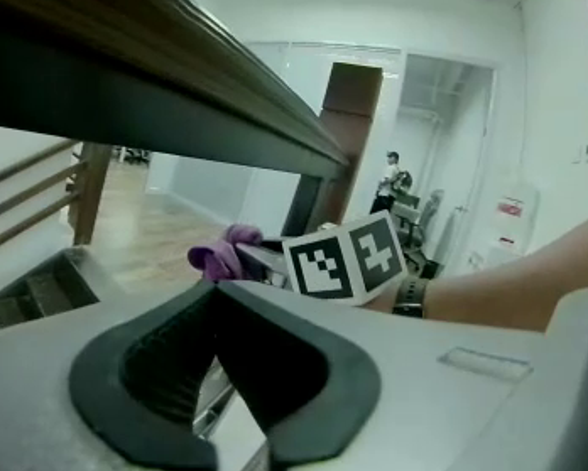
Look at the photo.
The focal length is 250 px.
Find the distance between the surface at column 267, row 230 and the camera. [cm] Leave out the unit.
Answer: 290
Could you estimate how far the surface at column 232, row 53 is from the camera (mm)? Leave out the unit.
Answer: 106
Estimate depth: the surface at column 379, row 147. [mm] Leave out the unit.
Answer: 2384
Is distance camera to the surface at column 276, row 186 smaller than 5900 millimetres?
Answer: yes
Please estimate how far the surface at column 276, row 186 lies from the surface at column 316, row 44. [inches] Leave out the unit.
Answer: 65
